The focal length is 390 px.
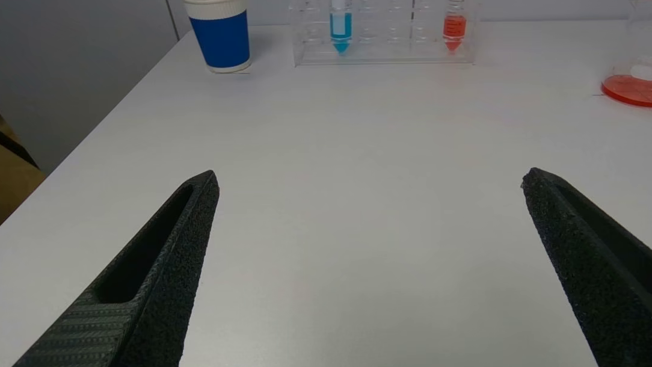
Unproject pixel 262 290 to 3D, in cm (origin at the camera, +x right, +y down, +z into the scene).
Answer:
(-4.2, 7.1, 25.9)

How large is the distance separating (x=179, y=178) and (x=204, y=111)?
0.121 m

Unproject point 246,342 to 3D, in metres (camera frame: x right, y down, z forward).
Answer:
(-0.047, 0.095, 0.231)

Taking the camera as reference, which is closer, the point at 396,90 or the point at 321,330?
the point at 321,330

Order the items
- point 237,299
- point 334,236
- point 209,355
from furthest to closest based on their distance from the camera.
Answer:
point 334,236
point 237,299
point 209,355

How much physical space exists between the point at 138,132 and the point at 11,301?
20.4cm

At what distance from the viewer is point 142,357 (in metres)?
0.072

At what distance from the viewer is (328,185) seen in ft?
1.102

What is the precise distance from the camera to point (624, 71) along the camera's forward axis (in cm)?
41.6

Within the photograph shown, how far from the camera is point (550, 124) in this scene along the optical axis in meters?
0.390

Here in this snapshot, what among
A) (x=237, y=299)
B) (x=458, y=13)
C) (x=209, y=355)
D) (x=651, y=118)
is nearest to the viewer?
(x=209, y=355)

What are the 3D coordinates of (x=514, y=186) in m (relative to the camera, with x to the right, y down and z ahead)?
(0.160, 0.002, 0.321)

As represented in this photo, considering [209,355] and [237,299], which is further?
[237,299]

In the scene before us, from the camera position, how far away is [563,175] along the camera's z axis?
328 millimetres

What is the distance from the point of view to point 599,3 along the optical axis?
605mm

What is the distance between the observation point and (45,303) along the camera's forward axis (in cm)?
26.5

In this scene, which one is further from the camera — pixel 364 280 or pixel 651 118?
pixel 651 118

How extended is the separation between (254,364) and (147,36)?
0.697 metres

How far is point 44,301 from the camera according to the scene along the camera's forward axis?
0.876 ft

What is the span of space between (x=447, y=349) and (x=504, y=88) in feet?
1.146

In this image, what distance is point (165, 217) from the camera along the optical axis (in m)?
0.097

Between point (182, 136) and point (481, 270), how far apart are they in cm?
31.4

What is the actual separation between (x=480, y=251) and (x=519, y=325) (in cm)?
5.8
